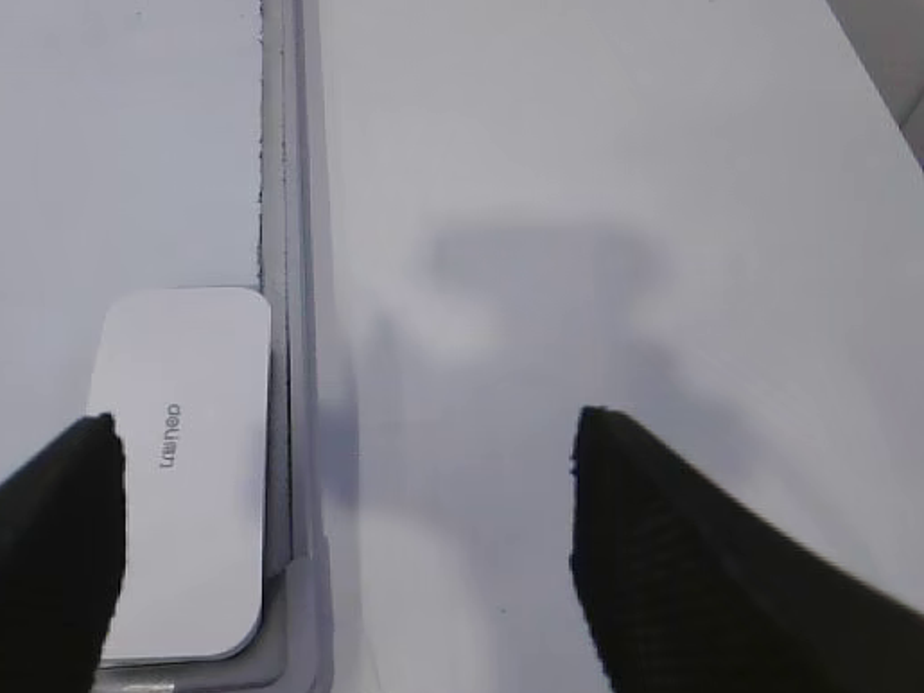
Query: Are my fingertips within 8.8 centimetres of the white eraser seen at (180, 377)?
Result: No.
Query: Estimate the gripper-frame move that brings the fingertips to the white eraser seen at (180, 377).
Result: 5.4 centimetres to the left, then 8.0 centimetres down, then 16.2 centimetres forward.
